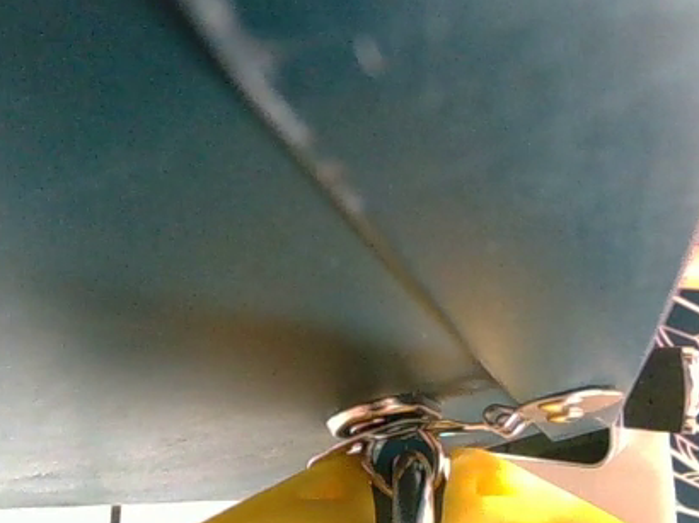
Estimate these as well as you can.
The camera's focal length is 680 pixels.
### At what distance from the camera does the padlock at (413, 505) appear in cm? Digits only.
7.1

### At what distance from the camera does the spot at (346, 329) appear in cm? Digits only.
6.3

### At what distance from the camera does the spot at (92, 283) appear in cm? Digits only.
5.2

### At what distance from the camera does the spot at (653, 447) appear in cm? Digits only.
18.2

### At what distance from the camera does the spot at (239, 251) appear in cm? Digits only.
4.9

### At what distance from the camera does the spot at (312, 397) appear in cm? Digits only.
8.2

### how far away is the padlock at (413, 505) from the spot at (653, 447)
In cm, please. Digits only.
13.8

